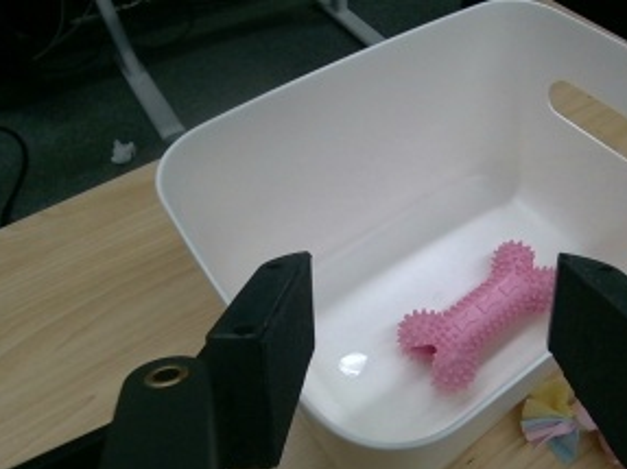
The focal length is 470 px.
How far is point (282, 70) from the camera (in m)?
1.580
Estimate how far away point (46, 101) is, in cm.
145.3
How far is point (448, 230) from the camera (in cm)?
37.5
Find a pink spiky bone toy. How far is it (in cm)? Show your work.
Pixel: (481, 315)
Edge pixels: (423, 364), (534, 259)
Span in the image = sqrt((534 - 423)^2 + (364 - 259)^2) = 153 px
True span: about 10.3 cm
Distance from the camera = focal length * true span / span in the image = 470 * 10.3 / 153 = 31.6 cm
